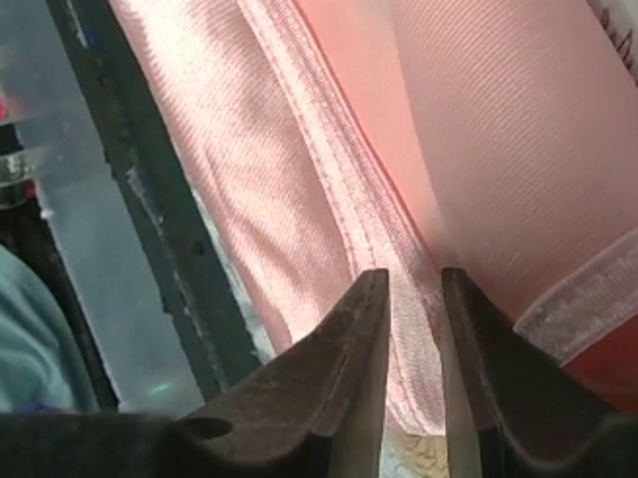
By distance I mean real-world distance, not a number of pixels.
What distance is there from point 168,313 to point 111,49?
14.9 cm

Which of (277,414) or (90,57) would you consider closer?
(277,414)

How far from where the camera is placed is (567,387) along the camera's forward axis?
0.280 feet

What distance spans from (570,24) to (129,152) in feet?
0.984

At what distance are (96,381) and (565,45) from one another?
99.8 cm

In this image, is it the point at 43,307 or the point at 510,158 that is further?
the point at 43,307

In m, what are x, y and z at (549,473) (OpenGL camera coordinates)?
(0.013, -0.013, -0.042)

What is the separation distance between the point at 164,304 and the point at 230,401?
344mm

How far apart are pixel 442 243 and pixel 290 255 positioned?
78mm

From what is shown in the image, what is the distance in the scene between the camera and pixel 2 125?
0.786 m

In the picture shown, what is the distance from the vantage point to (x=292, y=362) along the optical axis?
0.098 m

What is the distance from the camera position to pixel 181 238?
1.132 ft

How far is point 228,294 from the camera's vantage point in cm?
31.3

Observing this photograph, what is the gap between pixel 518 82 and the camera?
10.0cm

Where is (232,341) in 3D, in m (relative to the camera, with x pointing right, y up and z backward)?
(-0.035, -0.042, -0.333)

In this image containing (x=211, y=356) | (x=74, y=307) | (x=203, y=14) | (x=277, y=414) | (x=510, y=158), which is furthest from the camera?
(x=74, y=307)

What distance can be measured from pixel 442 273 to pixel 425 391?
33 millimetres

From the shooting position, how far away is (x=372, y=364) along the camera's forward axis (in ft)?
0.343

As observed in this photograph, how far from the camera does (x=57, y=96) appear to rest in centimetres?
50.3

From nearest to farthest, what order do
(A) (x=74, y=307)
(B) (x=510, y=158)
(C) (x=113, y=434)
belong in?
(C) (x=113, y=434)
(B) (x=510, y=158)
(A) (x=74, y=307)

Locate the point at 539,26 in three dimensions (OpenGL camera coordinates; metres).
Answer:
(0.029, 0.028, -0.098)

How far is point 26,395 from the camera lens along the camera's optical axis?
1.017 m
